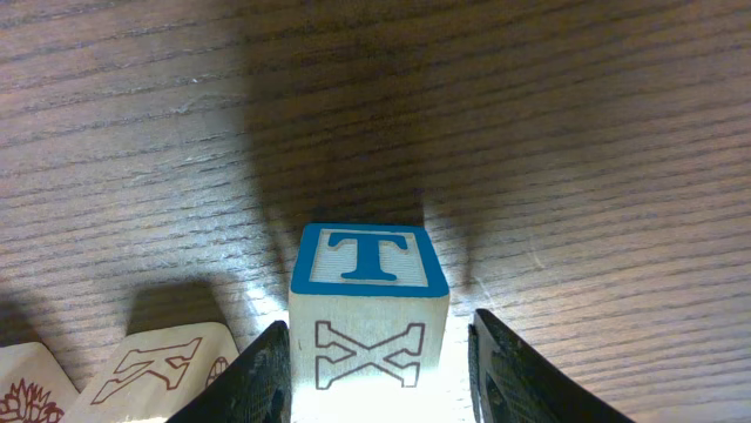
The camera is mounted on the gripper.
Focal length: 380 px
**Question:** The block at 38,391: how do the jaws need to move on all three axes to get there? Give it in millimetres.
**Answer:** 89 to the left, 16 down, 0 back

